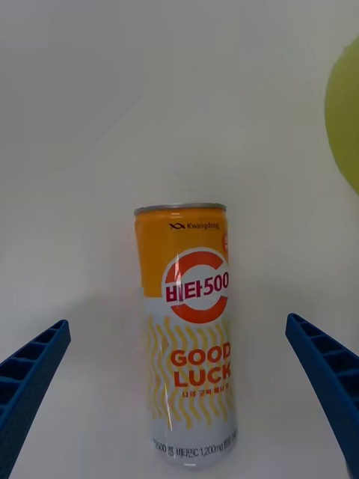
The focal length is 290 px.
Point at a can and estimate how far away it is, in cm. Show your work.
Location: (185, 273)
Edge pixels: (146, 337), (229, 333)
Apparent span = √((229 − 146)² + (337 − 333)²) = 83 px
True span ≈ 4.1 cm
Distance = focal length × true span / apparent span = 290 × 4.1 / 83 = 14.3 cm
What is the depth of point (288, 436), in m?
0.21
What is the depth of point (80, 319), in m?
0.18
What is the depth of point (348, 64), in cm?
20.4
